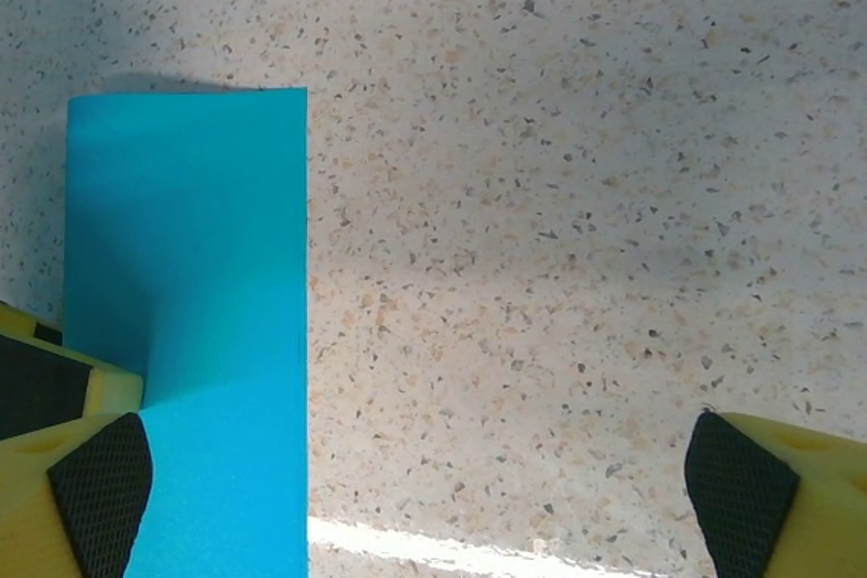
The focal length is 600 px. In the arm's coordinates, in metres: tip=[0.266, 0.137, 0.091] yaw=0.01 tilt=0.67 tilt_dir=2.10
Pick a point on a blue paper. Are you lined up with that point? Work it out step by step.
Blue paper: at (187, 239)
Spot straight below the gripper: (523, 374)
Offset right in the image ≈ -0.122 m
Offset up in the image ≈ 0.043 m
Image right, in the arm's axes = (cos(yaw), sin(yaw)) = (cos(0.01), sin(0.01)) = (1.000, 0.010)
Image up, in the arm's axes = (-sin(yaw), cos(yaw)) = (-0.010, 1.000)
Move = offset right × image right + offset up × image up = -0.122 × (1.000, 0.010) + 0.043 × (-0.010, 1.000) = (-0.122, 0.042) m
New position = tip + move = (0.266, 0.137) + (-0.122, 0.042) = (0.144, 0.179) m
Length of the move = √((-0.122)² + 0.042²) = 0.129 m
Lined up (within 0.02 m)? 0.129 ≥ 0.02, so no
